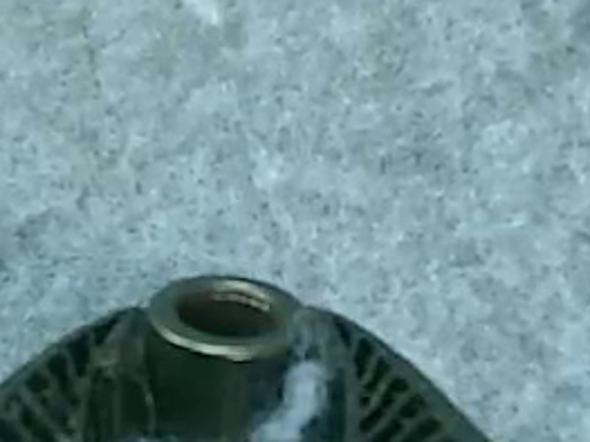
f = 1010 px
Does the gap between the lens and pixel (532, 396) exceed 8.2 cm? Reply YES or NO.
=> YES
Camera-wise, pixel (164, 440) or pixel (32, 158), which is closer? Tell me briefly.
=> Pixel (164, 440) is closest.
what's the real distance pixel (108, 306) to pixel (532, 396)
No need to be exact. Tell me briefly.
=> Around 7 cm, point to point.
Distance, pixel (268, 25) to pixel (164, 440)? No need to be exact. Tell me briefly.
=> They're about 7 cm apart.
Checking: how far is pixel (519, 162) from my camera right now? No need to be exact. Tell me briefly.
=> Estimated at 15 cm.
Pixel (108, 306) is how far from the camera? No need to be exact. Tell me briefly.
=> 16 cm.
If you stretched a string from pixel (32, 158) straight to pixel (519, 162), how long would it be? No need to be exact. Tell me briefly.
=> Around 8 cm.
